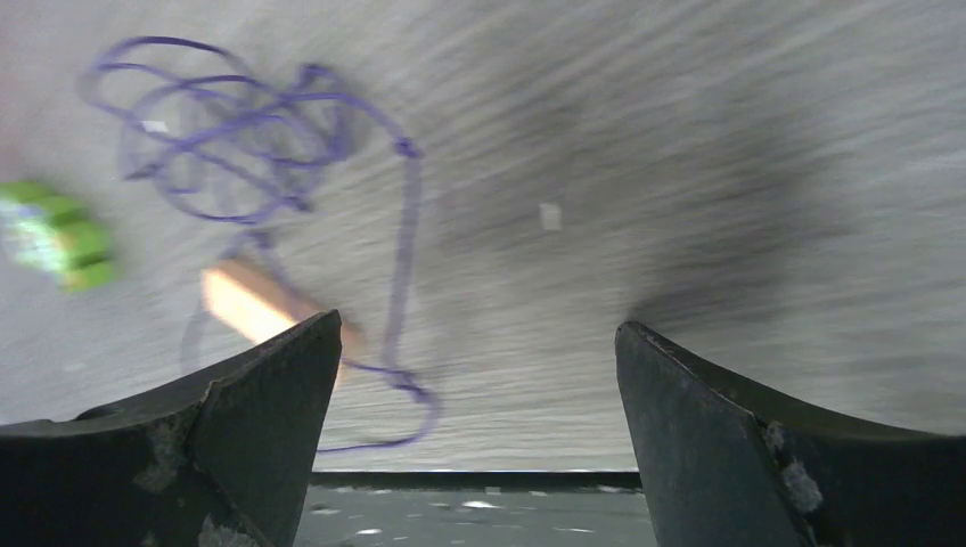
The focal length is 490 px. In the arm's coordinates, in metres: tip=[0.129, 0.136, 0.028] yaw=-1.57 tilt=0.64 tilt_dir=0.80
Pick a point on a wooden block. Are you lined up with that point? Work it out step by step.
Wooden block: at (250, 302)
Spot straight below the gripper: (503, 303)
Gap right in the image: about -0.111 m
Gap up in the image: about -0.021 m
Image right, in the arm's axes = (cos(yaw), sin(yaw)) = (cos(-1.57), sin(-1.57)) = (0.001, -1.000)
Image up, in the arm's axes = (-sin(yaw), cos(yaw)) = (1.000, 0.001)
Move = gap right * image right + gap up * image up = -0.111 * (0.001, -1.000) + (-0.021) * (1.000, 0.001) = (-0.021, 0.111) m
New position = tip + move = (0.129, 0.136) + (-0.021, 0.111) = (0.108, 0.247) m
Distance to move = sqrt((-0.021)^2 + 0.111^2) = 0.113 m
Lined up (within 0.02 m)? 0.113 >= 0.02, so no
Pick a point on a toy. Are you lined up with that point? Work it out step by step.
Toy: at (55, 242)
Spot straight below the gripper: (503, 303)
Gap right in the image: about -0.253 m
Gap up in the image: about -0.019 m (as if seen from straight overhead; perspective puts the point's pixel above the landing spot)
Image right, in the arm's axes = (cos(yaw), sin(yaw)) = (cos(-1.57), sin(-1.57)) = (0.001, -1.000)
Image up, in the arm's axes = (-sin(yaw), cos(yaw)) = (1.000, 0.001)
Move = gap right * image right + gap up * image up = -0.253 * (0.001, -1.000) + (-0.019) * (1.000, 0.001) = (-0.019, 0.253) m
New position = tip + move = (0.129, 0.136) + (-0.019, 0.253) = (0.110, 0.389) m
Distance to move = sqrt((-0.019)^2 + 0.253^2) = 0.254 m
Lined up (within 0.02 m)? 0.254 >= 0.02, so no
